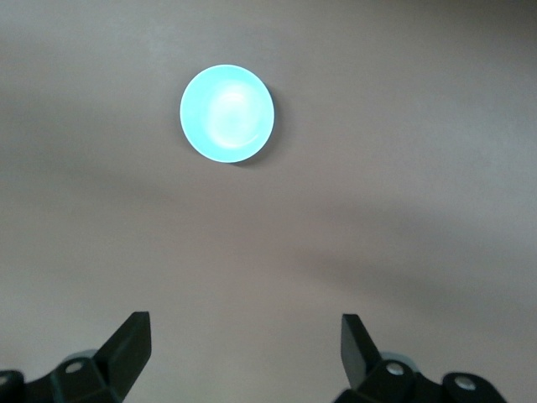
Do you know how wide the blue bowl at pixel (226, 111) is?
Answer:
122 millimeters.
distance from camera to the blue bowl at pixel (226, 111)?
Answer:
443 millimeters.
